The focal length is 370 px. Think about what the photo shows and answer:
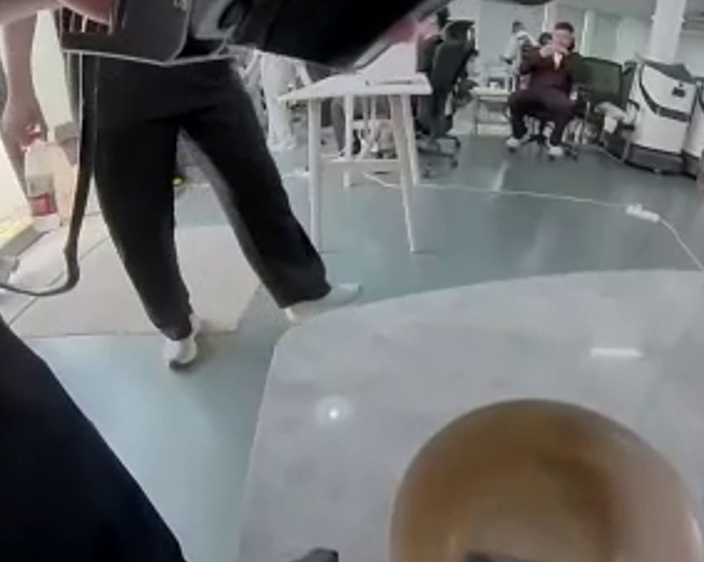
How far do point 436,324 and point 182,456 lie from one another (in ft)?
3.65

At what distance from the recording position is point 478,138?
153.70 inches

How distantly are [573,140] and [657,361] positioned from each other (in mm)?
4296

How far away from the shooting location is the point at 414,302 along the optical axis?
0.985ft

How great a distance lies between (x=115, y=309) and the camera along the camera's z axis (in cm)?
173.3

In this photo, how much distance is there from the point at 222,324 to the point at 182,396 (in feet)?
1.29

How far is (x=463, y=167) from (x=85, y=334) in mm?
2864

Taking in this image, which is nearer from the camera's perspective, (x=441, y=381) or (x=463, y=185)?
(x=441, y=381)

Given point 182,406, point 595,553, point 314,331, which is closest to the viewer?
point 595,553

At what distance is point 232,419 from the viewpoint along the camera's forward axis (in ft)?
3.82

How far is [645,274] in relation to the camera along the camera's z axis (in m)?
0.32

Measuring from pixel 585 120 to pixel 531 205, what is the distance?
1953 mm

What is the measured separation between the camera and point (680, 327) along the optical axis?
0.833 ft

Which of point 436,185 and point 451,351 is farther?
point 436,185

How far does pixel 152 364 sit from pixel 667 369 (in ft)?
5.27

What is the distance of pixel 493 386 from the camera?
0.22 m

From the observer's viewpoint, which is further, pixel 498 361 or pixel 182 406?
pixel 182 406

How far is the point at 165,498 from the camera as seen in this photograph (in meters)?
0.94

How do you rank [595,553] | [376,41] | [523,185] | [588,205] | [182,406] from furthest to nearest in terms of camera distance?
1. [523,185]
2. [588,205]
3. [182,406]
4. [376,41]
5. [595,553]

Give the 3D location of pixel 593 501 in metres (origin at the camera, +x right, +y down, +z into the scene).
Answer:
(0.094, 0.083, 0.110)

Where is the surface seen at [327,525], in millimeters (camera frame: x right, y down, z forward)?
(-15, 117, 157)

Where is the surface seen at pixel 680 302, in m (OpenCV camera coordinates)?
(0.312, 0.005, 0.283)

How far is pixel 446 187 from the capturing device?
2677mm
